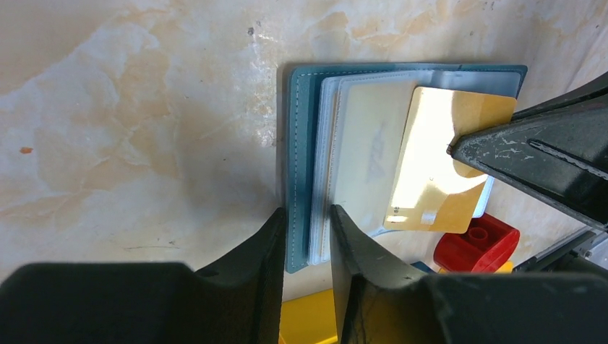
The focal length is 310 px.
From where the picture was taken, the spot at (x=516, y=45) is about 8 in away.
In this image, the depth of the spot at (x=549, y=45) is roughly 9 in.
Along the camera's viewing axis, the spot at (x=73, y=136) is 4 in out.
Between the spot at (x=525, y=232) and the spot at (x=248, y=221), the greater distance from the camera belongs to the spot at (x=525, y=232).
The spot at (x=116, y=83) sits 4 in from the camera.
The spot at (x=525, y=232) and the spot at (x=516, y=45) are 9 in apart.
